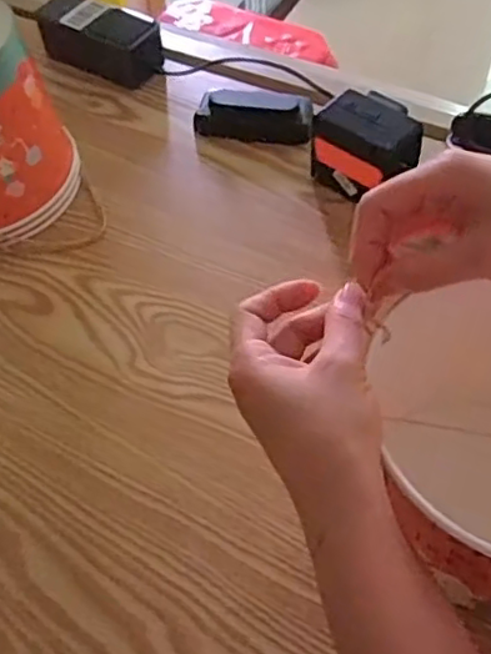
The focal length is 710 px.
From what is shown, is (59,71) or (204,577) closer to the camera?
(204,577)

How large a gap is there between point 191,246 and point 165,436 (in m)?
0.17

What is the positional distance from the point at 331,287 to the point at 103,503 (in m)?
0.23

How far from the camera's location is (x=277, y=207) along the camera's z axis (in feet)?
1.94

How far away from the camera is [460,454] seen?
0.46 meters

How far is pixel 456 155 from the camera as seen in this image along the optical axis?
0.34 meters

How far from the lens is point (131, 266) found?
0.56 m

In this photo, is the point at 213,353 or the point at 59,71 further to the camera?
the point at 59,71

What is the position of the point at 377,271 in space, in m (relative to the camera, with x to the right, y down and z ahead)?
(0.065, -0.028, 0.355)

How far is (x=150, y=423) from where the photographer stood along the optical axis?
0.48m

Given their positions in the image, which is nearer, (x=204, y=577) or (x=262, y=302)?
(x=262, y=302)

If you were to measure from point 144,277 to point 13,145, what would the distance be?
0.14 m

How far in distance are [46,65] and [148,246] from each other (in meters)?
0.28

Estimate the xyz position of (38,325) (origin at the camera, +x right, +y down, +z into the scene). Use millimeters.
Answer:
(-159, -1, 532)

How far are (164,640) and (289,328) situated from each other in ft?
0.63

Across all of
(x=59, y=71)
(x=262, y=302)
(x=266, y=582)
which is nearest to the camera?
(x=262, y=302)

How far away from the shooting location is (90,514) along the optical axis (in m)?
0.45

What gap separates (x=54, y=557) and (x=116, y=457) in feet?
0.24

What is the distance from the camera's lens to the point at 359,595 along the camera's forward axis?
0.32m

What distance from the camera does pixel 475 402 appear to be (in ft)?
1.54

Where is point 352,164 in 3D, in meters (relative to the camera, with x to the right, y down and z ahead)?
(0.085, -0.129, 0.561)

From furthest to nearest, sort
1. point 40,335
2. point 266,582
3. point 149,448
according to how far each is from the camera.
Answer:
1. point 40,335
2. point 149,448
3. point 266,582

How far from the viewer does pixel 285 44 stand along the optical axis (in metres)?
1.02
